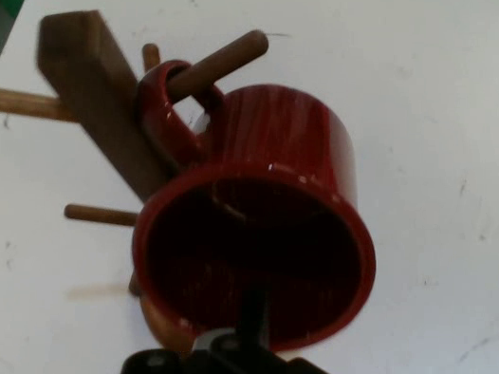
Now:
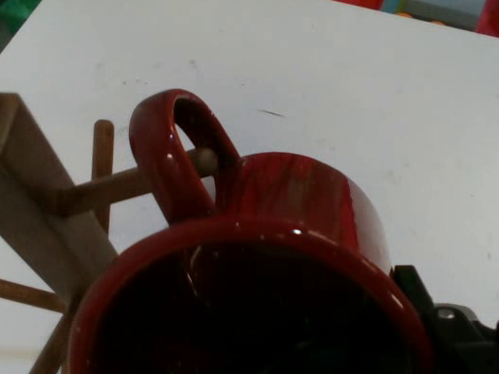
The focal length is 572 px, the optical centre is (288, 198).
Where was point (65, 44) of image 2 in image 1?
[71, 7]
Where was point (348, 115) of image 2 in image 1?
[351, 23]
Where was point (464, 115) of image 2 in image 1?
[462, 1]
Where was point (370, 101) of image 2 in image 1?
[370, 5]
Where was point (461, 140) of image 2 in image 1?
[463, 26]
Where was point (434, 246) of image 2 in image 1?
[453, 128]
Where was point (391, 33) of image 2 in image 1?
out of view
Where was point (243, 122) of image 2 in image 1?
hidden
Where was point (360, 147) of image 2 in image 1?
[369, 51]
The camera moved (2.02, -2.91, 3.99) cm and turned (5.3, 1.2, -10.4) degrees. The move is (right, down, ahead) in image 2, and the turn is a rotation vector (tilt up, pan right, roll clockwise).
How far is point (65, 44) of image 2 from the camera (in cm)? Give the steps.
Match in image 1: (71, 7)
Lens distortion: small
Corrected for the turn = (71, 7) rotated by (-5.3, -1.2, 10.4) degrees = (96, 27)
Disparity in x = 96 - 65 = 31 px
Pixels from centre = 96 - 288 = -192 px
Depth = (focal length * move right - pixels from centre * move ahead) / disparity = (572 * 2.02 - (-192) * 3.99) / 31 = (1155.44 - (-766.08)) / 31 = 1921.52 / 31 = 62.0 cm
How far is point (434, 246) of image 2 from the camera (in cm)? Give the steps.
Match in image 1: (453, 128)
Lens distortion: small
Corrected for the turn = (453, 128) rotated by (-5.3, -1.2, 10.4) degrees = (444, 211)
Disparity in y = 211 - 246 = -35 px
Pixels from centre = 211 - 198 = 13 px
Depth = (focal length * move down - pixels from centre * move ahead) / disparity = (572 * (-2.91) - 13 * 3.99) / (-35) = (-1664.52 - 51.87) / (-35) = -1716.39 / (-35) = 49.0 cm
